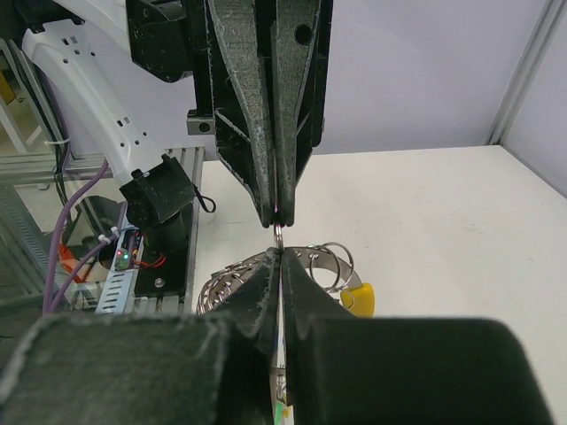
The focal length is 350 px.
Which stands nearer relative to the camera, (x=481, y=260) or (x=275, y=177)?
(x=275, y=177)

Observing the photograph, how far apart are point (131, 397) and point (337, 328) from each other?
0.019 meters

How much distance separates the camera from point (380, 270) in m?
0.516

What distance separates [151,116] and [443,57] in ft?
2.070

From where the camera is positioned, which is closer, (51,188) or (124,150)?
(124,150)

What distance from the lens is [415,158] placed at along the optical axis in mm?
765

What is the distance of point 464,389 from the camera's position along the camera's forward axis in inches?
1.18

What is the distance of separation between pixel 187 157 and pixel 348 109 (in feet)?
1.229

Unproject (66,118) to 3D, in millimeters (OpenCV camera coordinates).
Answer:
(-445, -198, 697)

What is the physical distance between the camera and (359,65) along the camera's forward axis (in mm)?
716

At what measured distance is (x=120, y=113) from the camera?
16.87 inches

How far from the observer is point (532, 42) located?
2.363 ft

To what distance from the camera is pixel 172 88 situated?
0.696m

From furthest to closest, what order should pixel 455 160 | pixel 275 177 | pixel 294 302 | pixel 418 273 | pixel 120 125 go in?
1. pixel 455 160
2. pixel 418 273
3. pixel 120 125
4. pixel 275 177
5. pixel 294 302

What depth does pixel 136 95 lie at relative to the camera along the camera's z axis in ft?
2.281

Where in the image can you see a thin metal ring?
(278,234)

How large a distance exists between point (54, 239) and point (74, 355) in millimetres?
435

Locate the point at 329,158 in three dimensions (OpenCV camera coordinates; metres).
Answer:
(0.098, -0.126, 0.763)
